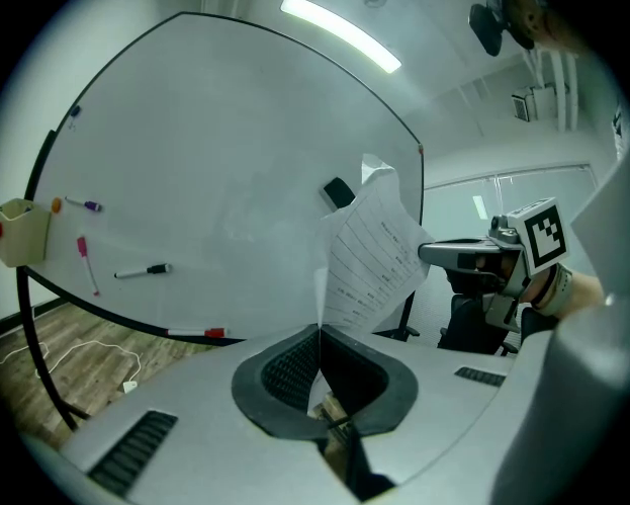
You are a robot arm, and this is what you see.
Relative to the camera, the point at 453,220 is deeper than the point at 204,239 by 124.2 centimetres.
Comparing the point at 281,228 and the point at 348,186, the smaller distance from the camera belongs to the point at 281,228.
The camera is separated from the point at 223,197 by 25.1 centimetres.
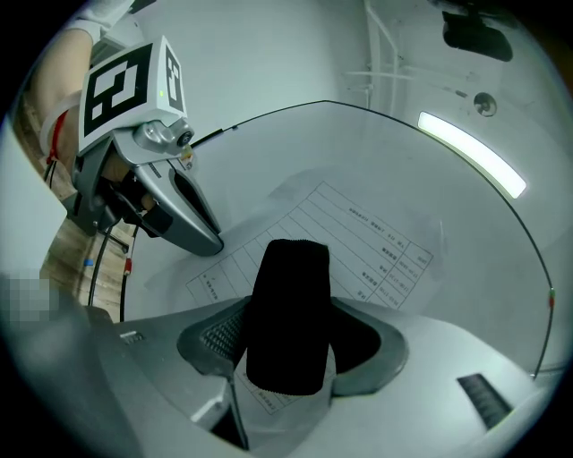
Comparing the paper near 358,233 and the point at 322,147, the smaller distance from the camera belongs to the paper near 358,233.
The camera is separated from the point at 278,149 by 28.3 centimetres.
